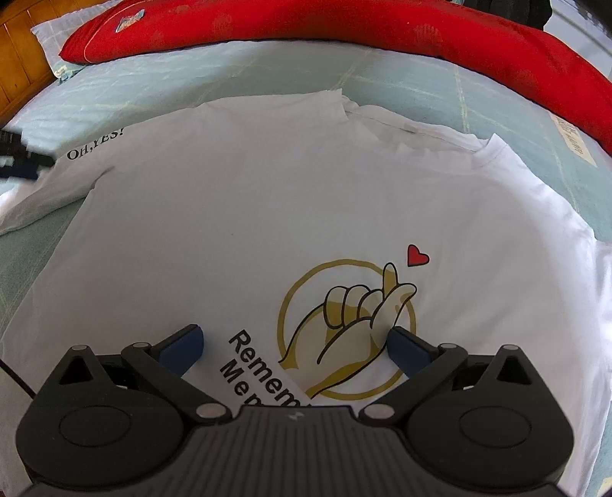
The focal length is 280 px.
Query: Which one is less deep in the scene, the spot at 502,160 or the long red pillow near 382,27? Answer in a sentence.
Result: Between the spot at 502,160 and the long red pillow near 382,27, the one more in the foreground is the spot at 502,160.
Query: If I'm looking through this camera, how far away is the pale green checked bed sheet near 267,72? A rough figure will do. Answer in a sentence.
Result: The range from the camera to the pale green checked bed sheet near 267,72 is 31cm.
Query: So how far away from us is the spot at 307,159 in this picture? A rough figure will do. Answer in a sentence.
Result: The camera sees the spot at 307,159 at a depth of 20cm.
